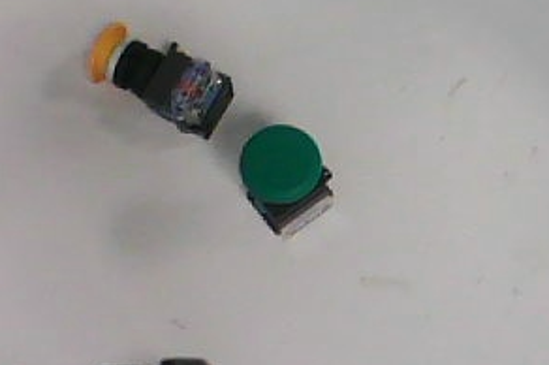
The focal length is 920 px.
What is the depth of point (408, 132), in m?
0.496
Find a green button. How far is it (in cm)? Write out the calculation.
Location: (279, 158)
Edges: (241, 164), (322, 164)
Span in the image = 322 − 241 = 81 px
Real span ≈ 3.7 cm
Depth = focal length × real span ÷ span in the image = 920 × 3.7 ÷ 81 = 42.0 cm
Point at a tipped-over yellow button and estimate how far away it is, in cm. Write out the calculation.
Location: (115, 34)
Edges: (90, 78), (119, 23)
Span in the image = √((119 − 90)² + (78 − 23)²) = 62 px
Real span ≈ 3.5 cm
Depth = focal length × real span ÷ span in the image = 920 × 3.5 ÷ 62 = 51.9 cm
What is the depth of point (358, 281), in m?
0.481
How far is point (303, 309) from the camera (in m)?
0.484
